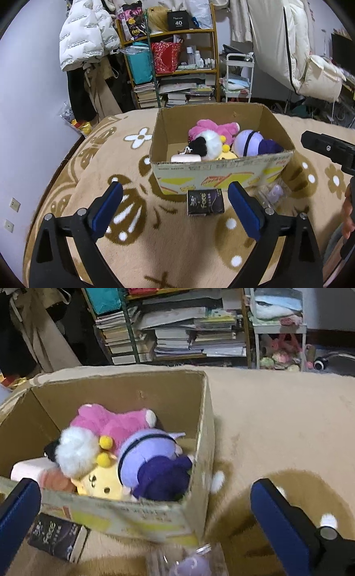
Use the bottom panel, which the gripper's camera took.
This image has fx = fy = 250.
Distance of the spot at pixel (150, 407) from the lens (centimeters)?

That's 29.2 centimeters.

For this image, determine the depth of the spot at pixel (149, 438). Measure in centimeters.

It's about 23.4 centimeters away.

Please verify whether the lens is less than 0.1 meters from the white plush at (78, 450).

no

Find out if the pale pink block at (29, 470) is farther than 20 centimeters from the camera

yes

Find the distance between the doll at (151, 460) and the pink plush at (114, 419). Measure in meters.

About 0.097 meters, straight-line.

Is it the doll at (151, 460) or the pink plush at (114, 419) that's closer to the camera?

The doll, I think.

